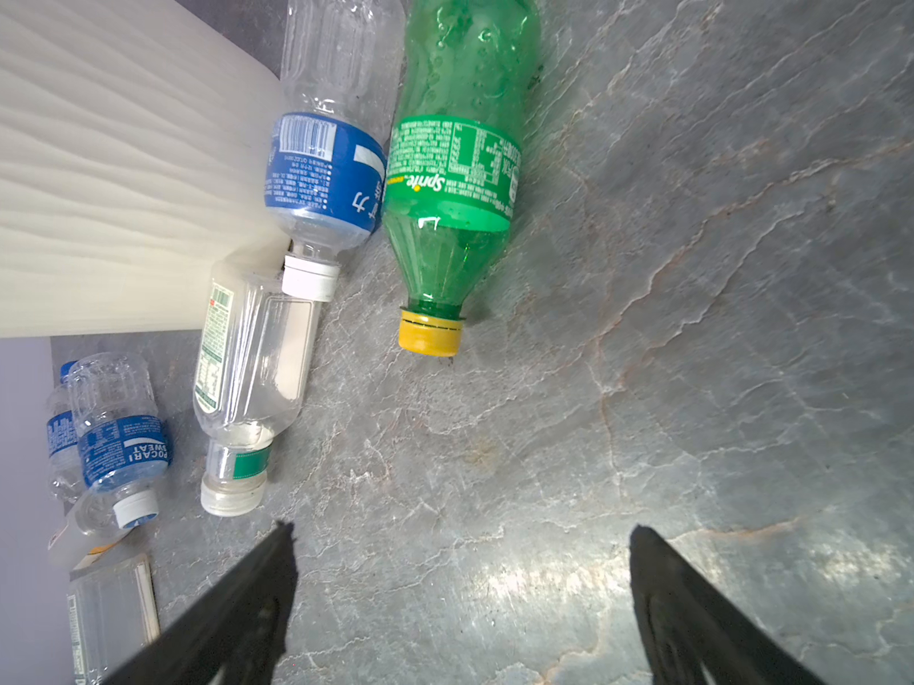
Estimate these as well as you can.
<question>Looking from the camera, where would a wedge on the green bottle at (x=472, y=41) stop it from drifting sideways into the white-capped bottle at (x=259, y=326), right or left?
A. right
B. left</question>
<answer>B. left</answer>
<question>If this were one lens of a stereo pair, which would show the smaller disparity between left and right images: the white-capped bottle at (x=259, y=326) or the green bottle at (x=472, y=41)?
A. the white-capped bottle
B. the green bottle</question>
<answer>A. the white-capped bottle</answer>
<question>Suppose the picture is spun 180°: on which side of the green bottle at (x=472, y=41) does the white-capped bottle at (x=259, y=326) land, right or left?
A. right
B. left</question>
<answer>A. right</answer>
